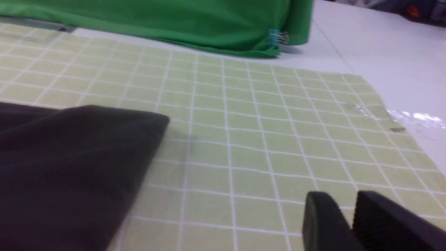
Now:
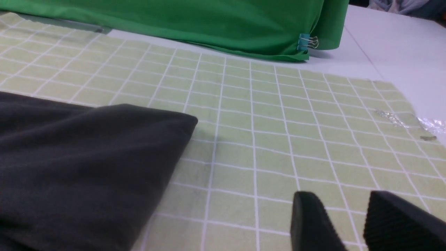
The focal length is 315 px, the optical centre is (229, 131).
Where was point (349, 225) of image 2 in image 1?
hidden
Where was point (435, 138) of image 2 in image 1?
[403, 129]
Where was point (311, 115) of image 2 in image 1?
[284, 110]
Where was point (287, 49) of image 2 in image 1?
[258, 45]
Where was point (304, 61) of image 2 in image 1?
[276, 57]
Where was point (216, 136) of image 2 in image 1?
[189, 134]
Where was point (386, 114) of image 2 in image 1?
[357, 107]
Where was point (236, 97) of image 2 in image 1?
[209, 94]
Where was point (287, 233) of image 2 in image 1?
[264, 230]
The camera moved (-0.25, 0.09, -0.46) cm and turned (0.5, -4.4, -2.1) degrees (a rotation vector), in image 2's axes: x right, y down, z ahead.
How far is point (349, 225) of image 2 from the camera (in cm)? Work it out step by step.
Match in image 1: hidden, so can't triangulate
Estimated depth ≈ 31.6 cm
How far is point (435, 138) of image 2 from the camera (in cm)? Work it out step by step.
Match in image 1: (403, 129)
Lens distortion: small
Without the rotation = (403, 129) rotated by (-0.5, 4.4, 2.1) degrees = (436, 139)
Parallax in x = 436 - 435 = 1 px, too small to triangulate
Estimated depth ≈ 48.4 cm
